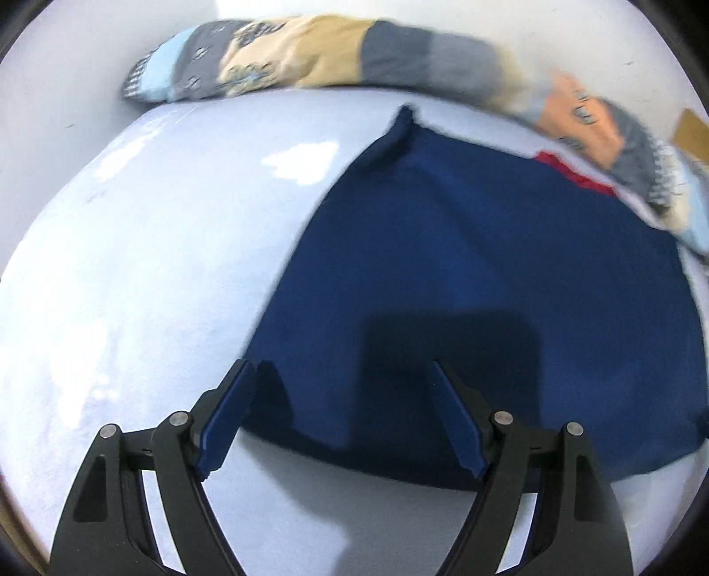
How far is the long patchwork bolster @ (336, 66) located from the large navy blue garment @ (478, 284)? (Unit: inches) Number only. 16.5
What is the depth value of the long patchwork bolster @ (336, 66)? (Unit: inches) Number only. 12.8
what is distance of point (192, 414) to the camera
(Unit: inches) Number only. 2.8
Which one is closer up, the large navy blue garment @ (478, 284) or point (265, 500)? point (265, 500)
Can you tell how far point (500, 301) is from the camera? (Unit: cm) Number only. 12.8
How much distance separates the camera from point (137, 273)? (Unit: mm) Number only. 162
